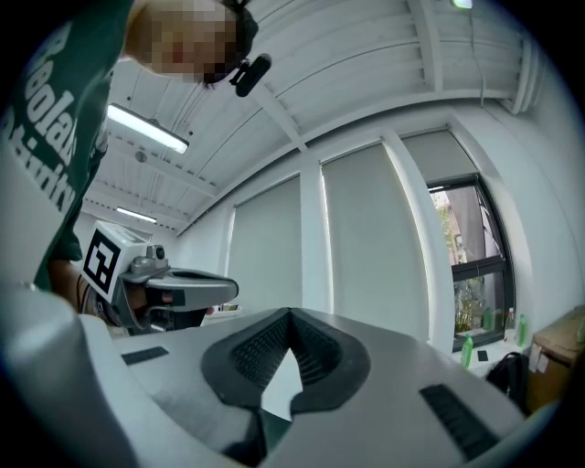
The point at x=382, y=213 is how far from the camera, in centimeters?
102.8 centimeters
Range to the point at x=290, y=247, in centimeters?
142.7 centimeters
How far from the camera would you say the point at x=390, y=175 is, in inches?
40.8 inches
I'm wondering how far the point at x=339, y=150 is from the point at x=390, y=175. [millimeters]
623 millimeters
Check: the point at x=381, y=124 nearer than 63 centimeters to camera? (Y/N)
N
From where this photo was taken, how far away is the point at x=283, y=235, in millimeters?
1515 millimeters
